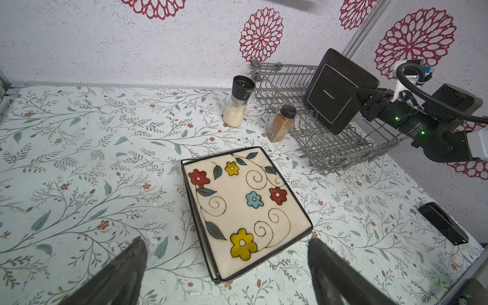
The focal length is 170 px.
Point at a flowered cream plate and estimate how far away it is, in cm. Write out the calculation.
Location: (249, 215)
Edge pixels: (232, 151), (264, 260)
Span in the image = √((264 - 232)² + (260 - 151)²) = 114 px
Physical span ≈ 21.7 cm
Distance from the camera = focal length × physical span / span in the image = 170 × 21.7 / 114 = 32.4 cm
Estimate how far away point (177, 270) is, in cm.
28.1
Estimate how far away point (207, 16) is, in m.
0.51
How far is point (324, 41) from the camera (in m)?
0.71
